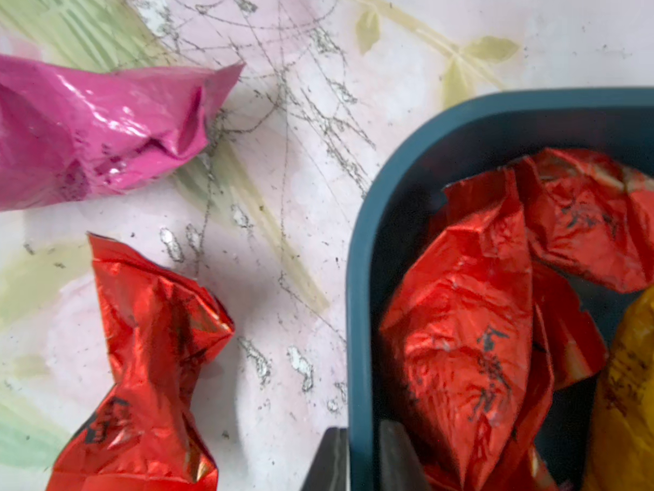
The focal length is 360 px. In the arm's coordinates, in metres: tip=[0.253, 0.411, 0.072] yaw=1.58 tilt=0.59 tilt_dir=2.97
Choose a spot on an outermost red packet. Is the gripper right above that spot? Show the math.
Outermost red packet: at (136, 468)
Where the gripper would land: (361, 445)
Gap right in the picture: about -0.073 m
Gap up in the picture: about -0.020 m
Picture right, in the arm's axes = (cos(yaw), sin(yaw)) = (cos(1.58), sin(1.58)) = (-0.009, 1.000)
Picture up, in the arm's axes = (-sin(yaw), cos(yaw)) = (-1.000, -0.009)
Move = gap right * picture right + gap up * picture up = -0.073 * (-0.009, 1.000) + (-0.020) * (-1.000, -0.009) = (0.021, -0.073) m
Goal = tip + move = (0.253, 0.411) + (0.021, -0.073) = (0.274, 0.338) m
Length of the move = sqrt(0.021^2 + (-0.073)^2) = 0.076 m
Lined up (within 0.02 m)? 0.076 >= 0.02, so no
